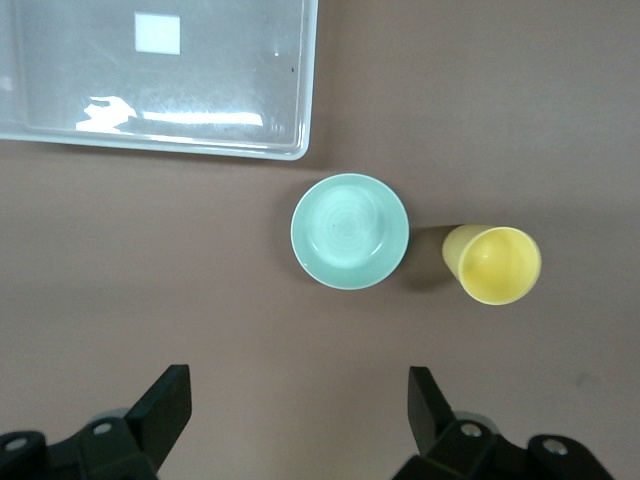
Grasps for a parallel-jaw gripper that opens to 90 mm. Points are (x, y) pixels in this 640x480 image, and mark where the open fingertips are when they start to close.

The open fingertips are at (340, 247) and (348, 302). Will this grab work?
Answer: Yes

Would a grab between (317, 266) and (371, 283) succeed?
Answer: No

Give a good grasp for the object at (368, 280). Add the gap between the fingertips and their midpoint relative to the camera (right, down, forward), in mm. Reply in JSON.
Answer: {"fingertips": [[376, 214], [405, 198]], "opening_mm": 36, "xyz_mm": [74, -41, 421]}

